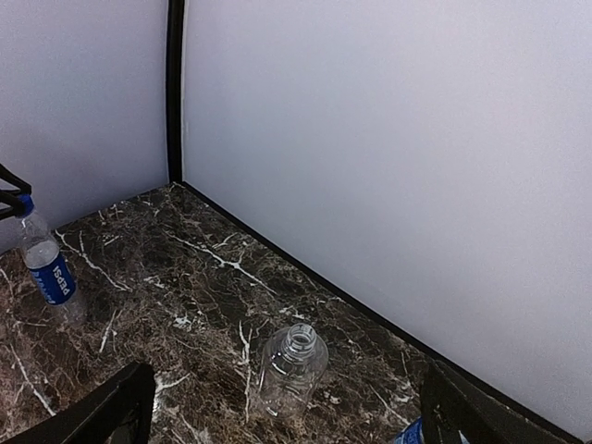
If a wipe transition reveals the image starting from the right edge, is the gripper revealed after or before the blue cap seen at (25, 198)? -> before
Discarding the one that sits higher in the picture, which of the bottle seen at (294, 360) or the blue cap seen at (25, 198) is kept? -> the bottle
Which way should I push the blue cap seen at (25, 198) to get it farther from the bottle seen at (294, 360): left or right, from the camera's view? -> left
